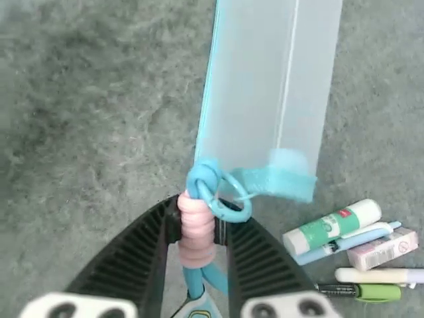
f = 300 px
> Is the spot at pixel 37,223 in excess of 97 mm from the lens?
Yes
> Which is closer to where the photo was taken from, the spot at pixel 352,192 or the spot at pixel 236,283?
The spot at pixel 236,283
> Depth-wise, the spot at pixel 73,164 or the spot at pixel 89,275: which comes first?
The spot at pixel 89,275
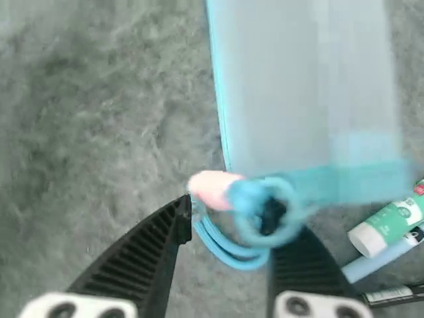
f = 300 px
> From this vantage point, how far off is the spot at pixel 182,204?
About 121 mm
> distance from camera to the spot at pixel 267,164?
About 198 mm
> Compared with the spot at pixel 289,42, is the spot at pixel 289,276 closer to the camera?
Yes
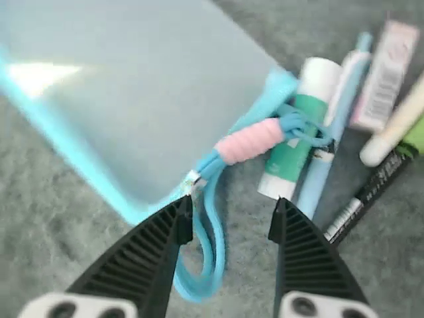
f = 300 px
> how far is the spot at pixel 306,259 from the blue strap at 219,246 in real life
About 98 mm
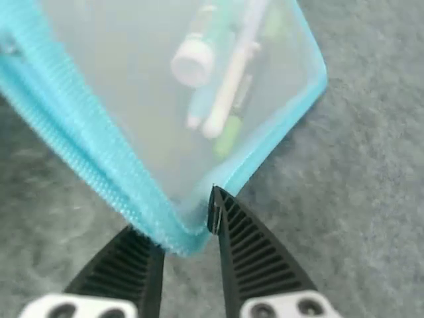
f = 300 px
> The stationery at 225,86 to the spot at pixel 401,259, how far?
About 188 mm
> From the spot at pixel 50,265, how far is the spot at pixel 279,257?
About 140 mm
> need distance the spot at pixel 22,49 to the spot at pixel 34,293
About 146 mm
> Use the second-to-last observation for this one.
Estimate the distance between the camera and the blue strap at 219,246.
About 185 mm
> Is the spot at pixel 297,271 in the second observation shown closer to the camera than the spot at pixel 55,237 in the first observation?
Yes
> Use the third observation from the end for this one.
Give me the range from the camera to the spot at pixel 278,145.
About 199 mm
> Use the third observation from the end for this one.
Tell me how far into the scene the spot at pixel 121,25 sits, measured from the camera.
About 196 mm
